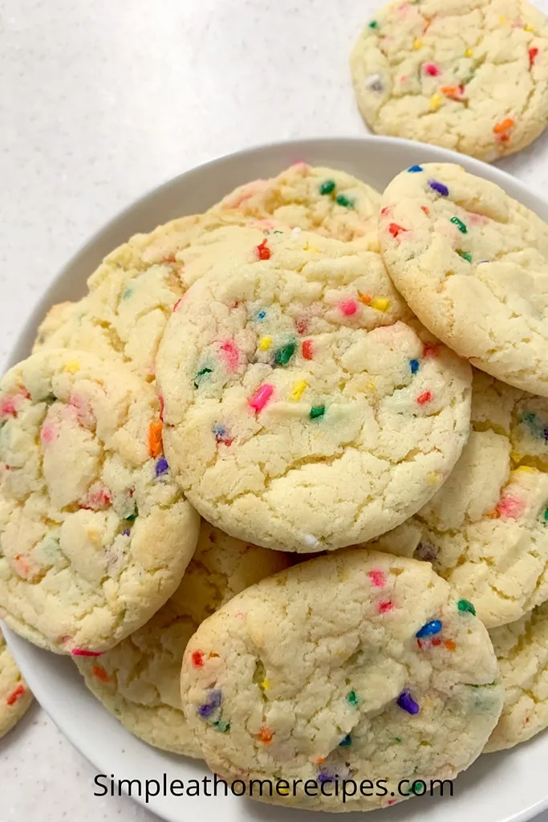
Q1. What is the distance between the camera and the round cookie near column 343, row 678? Tell me briefly.
A1. Roughly 25.3 cm.

Q2. What is the distance between the camera and the spot at pixel column 36, row 583? Tell me briefly.
A2. Roughly 26.6 cm.

Q3. What is the distance between the camera and the spot at pixel column 355, row 392? Tell me briefly.
A3. Roughly 25.5 cm.

Q4. What is the distance between the camera and the spot at pixel column 142, row 547? Tell me briefly.
A4. Roughly 25.3 cm.

